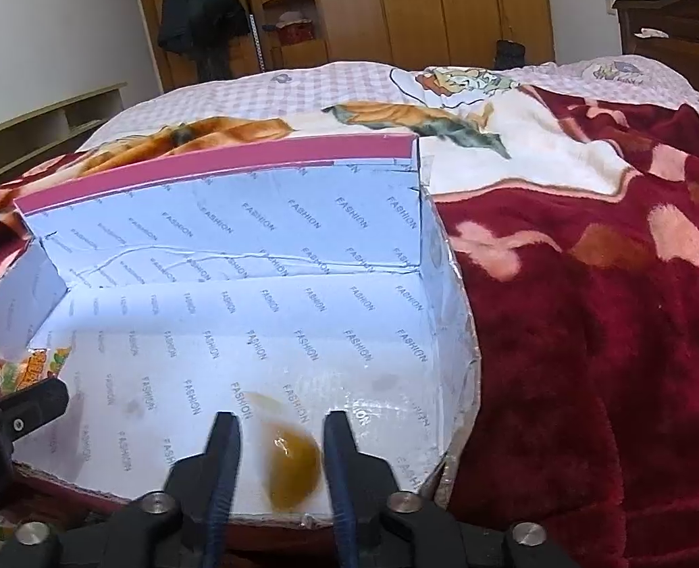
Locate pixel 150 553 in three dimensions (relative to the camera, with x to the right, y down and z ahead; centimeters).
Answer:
(-3.3, 4.6, 5.4)

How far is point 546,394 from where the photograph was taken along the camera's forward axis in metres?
0.156

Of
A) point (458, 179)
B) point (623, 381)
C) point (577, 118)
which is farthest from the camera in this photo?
point (577, 118)

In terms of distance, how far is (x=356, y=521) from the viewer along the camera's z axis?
69 mm

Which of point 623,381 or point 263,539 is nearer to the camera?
point 263,539

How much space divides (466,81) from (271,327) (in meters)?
0.838

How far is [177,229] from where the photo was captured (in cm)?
23.8

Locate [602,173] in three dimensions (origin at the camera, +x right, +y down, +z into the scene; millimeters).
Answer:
(281, -124, 383)

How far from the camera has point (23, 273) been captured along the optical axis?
0.232 metres

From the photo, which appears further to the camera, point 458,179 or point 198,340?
point 458,179

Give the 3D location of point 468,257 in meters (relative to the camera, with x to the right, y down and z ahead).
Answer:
(0.070, -0.016, 0.238)

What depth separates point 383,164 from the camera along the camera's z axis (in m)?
0.194

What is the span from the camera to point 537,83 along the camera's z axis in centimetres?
80.6

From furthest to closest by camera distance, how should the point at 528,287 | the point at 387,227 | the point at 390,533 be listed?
the point at 387,227 → the point at 528,287 → the point at 390,533

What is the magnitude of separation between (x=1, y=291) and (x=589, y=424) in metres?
0.345

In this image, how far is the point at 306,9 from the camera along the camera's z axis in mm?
2601

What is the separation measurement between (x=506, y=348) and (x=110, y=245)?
0.822 ft

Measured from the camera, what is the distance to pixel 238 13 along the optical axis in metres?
2.607

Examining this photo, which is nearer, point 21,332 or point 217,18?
point 21,332

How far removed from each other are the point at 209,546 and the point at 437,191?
37.1cm

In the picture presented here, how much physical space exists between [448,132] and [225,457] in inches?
21.87

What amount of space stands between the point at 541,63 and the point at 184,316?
312.3 centimetres

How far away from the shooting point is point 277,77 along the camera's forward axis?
37.15 inches
